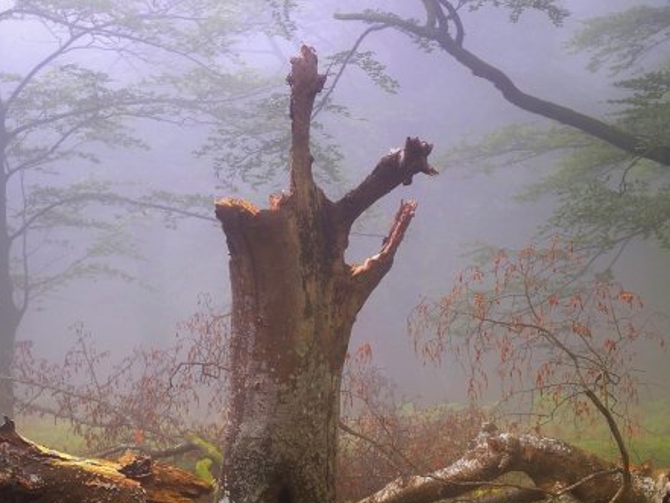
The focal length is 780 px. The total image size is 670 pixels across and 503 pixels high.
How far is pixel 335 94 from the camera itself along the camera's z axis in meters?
47.7

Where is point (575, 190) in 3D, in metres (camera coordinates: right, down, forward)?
(4.21, -1.06, 13.50)

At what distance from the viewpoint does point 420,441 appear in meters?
11.9

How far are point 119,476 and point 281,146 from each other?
8477 millimetres

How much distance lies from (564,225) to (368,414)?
16.1ft

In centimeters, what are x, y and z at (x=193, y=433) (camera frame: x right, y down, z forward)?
(-213, 277, 1177)

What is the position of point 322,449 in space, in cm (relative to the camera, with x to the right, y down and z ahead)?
(-10, 165, 642)

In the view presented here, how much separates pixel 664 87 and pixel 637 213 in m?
2.12

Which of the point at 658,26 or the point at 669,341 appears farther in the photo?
the point at 669,341

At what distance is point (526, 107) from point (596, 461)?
272 inches

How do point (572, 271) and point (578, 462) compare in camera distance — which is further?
point (572, 271)

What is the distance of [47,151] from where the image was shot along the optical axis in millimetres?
18805

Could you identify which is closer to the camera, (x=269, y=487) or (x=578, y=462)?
(x=269, y=487)

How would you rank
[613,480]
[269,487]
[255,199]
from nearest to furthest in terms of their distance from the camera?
[269,487]
[613,480]
[255,199]

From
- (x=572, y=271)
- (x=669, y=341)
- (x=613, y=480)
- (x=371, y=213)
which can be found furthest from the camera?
(x=669, y=341)

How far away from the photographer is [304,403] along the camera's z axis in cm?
638

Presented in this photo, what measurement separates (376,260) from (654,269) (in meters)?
30.3

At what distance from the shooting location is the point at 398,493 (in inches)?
332

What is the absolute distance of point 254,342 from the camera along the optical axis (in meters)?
6.52

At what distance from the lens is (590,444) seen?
15.7 metres

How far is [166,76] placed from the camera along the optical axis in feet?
64.5

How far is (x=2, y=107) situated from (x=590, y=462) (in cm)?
1454

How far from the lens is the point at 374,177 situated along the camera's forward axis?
6.90 metres
